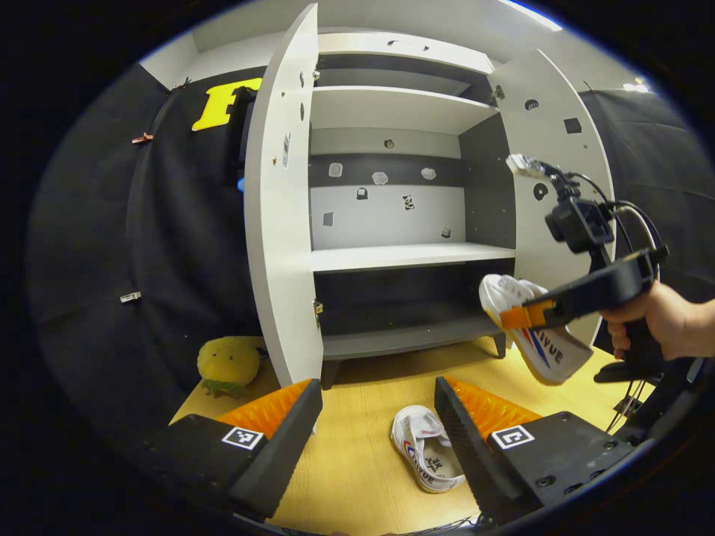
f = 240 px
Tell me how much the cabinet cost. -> I can't tell the cabinet's price from the photo.
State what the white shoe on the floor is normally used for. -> It is worn on the foot to protect it while walking.
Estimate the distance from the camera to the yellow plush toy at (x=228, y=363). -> 450 millimetres
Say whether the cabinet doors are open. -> Yes, they are open.
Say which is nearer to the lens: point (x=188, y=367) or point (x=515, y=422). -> point (x=515, y=422)
